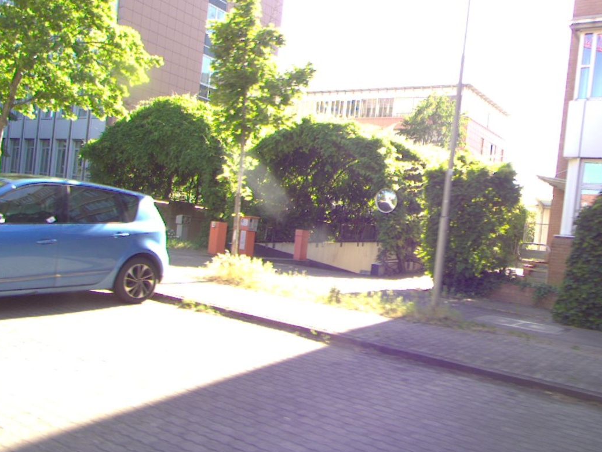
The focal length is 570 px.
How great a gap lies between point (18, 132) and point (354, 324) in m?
40.2

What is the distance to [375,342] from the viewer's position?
673cm

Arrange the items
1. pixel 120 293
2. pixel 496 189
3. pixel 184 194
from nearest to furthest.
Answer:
pixel 120 293
pixel 496 189
pixel 184 194

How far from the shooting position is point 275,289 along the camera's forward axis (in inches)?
425

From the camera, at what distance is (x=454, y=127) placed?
885cm

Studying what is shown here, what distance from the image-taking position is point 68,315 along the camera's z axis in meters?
7.68

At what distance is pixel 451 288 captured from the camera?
14005 millimetres

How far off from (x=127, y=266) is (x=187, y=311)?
100 centimetres

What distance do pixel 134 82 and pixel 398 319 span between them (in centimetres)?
1306

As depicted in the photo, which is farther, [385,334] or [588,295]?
[588,295]

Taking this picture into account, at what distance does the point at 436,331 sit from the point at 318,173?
18.3 meters

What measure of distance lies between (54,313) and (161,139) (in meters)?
18.5

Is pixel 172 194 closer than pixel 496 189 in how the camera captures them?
No

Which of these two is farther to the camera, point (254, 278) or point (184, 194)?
point (184, 194)

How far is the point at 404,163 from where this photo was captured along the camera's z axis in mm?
20370

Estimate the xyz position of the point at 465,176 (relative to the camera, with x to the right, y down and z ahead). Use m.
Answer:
(3.97, -1.15, 13.42)

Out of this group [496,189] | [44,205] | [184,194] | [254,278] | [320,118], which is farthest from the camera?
[184,194]

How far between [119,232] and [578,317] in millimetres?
7721

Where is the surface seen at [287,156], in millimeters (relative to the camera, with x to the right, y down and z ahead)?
(-466, -2732, 24187)

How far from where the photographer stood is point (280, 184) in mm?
24337

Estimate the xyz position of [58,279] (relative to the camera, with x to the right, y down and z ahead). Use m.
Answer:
(-2.99, 0.66, 7.68)

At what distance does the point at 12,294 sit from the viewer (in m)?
7.33

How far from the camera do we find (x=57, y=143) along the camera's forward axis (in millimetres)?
39415
